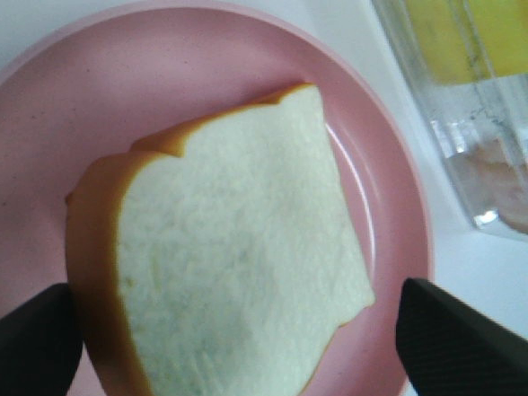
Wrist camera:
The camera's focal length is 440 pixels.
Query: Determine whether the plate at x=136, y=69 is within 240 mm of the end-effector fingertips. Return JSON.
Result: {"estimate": true}
